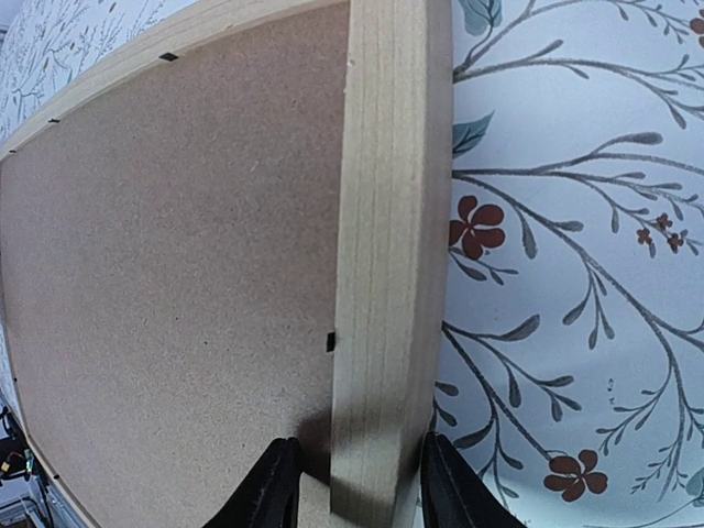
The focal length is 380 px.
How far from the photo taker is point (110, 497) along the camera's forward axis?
181mm

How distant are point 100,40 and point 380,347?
255 mm

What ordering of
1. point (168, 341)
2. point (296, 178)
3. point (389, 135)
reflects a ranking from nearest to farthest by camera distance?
1. point (389, 135)
2. point (296, 178)
3. point (168, 341)

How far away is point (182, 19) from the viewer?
10.0 centimetres

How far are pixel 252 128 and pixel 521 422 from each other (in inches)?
4.31

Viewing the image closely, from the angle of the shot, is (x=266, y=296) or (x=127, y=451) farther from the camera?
(x=127, y=451)

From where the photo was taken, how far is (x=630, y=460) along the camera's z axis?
0.07 metres

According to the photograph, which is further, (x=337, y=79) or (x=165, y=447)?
(x=165, y=447)

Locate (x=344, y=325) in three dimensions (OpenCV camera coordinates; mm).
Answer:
(-2, 14, 83)

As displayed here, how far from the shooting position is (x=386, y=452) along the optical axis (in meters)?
0.08

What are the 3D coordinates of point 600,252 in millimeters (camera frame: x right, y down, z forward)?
(58, -2, 76)

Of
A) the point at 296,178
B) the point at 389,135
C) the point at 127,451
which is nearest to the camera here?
the point at 389,135

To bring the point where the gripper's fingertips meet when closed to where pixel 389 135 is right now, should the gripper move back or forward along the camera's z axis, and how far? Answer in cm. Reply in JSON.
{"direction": "back", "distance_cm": 1.9}

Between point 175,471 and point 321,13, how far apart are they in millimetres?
179

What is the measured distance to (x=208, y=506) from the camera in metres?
0.13

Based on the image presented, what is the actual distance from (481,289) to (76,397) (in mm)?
235

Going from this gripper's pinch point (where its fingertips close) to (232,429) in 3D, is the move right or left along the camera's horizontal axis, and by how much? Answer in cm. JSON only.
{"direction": "left", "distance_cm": 4.2}

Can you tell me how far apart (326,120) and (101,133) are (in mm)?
119

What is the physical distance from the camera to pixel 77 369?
0.560ft

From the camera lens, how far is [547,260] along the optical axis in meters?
0.08

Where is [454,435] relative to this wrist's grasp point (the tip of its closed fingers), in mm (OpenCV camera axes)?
(27, -4, 2)

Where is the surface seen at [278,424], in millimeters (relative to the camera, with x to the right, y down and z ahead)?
(-22, 49, 104)

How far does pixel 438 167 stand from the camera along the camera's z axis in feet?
0.26

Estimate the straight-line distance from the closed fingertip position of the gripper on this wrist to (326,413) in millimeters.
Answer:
15

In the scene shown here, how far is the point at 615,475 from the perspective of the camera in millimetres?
74

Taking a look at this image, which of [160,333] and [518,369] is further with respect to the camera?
[160,333]

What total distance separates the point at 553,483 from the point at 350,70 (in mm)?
119
